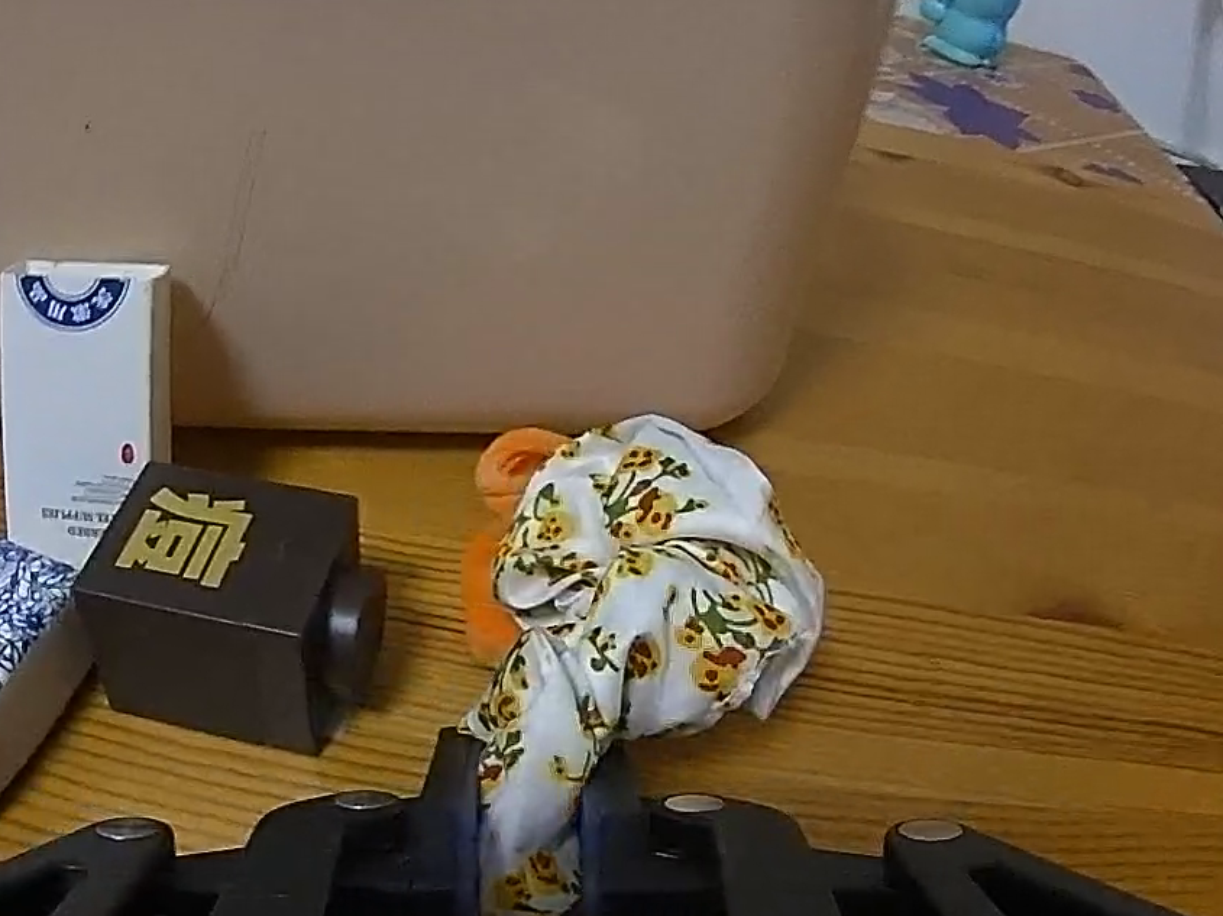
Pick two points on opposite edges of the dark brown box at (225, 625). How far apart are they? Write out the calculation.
Physical size ~ 4.3 cm
Edges: (205, 729), (254, 479)
Size in the image = sqrt((254 - 205)**2 + (729 - 479)**2) = 255 px
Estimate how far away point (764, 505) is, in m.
0.142
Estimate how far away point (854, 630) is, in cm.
21.0
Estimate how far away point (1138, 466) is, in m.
0.260
